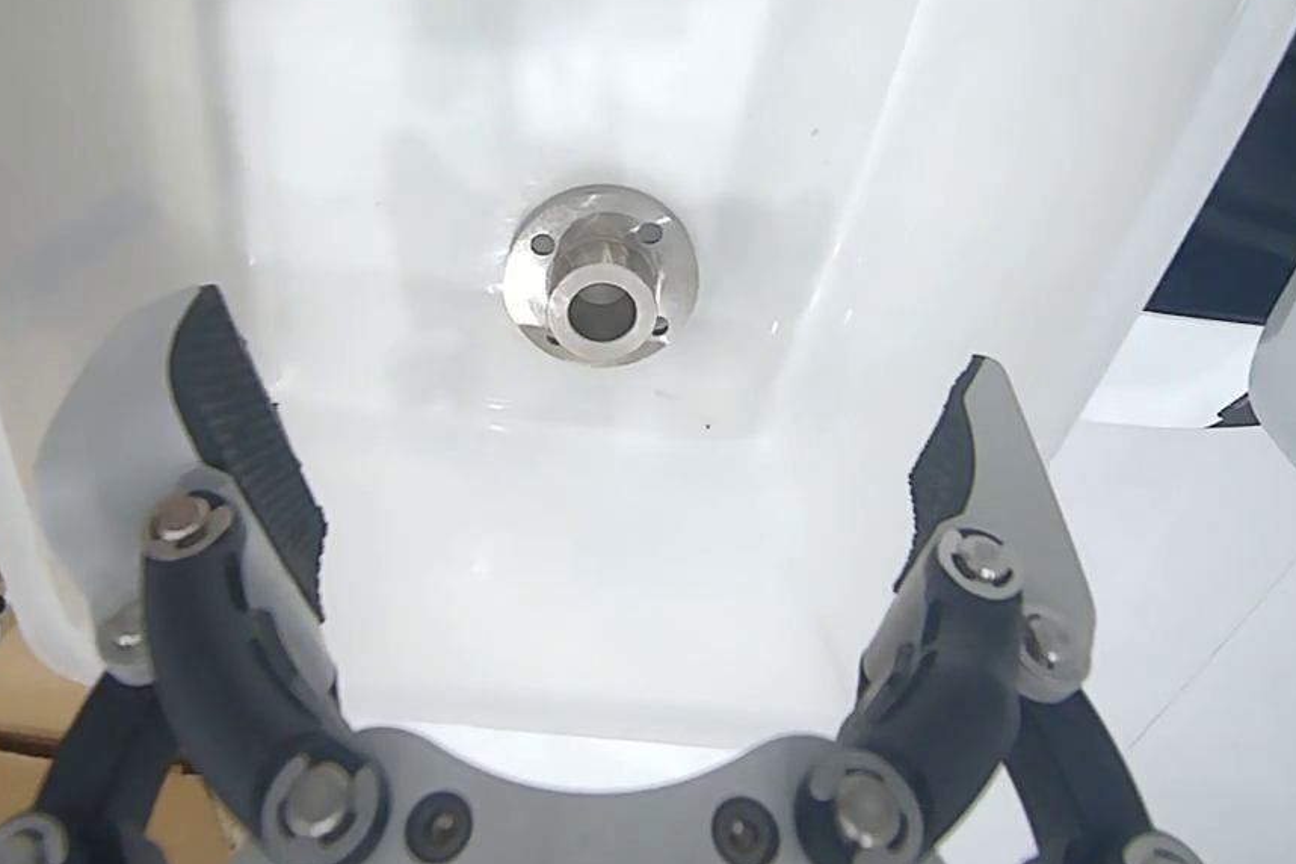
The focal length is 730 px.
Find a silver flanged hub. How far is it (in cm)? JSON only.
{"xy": [597, 280], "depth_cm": 18.9}
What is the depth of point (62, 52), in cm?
13.4
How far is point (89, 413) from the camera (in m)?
0.093
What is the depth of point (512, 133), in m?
0.194
